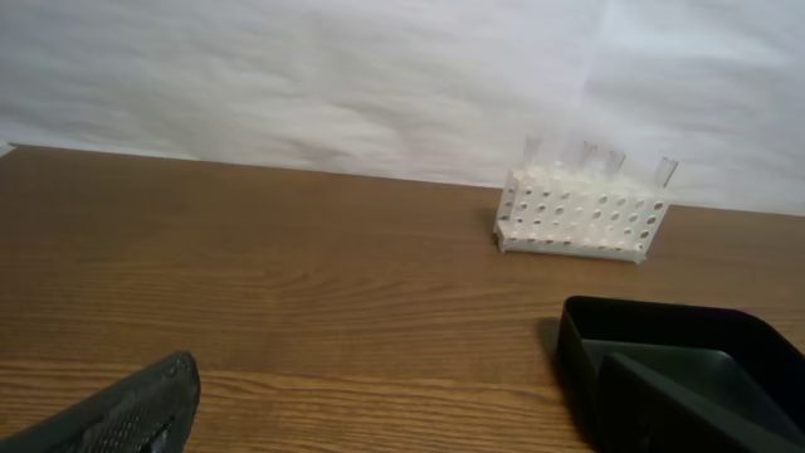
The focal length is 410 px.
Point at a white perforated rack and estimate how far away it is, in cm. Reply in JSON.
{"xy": [576, 212], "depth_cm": 46.9}
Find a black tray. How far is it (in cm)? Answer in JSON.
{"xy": [686, 373], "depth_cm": 34.6}
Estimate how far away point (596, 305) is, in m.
0.352
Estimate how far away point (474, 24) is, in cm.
53.2
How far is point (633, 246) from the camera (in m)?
0.491
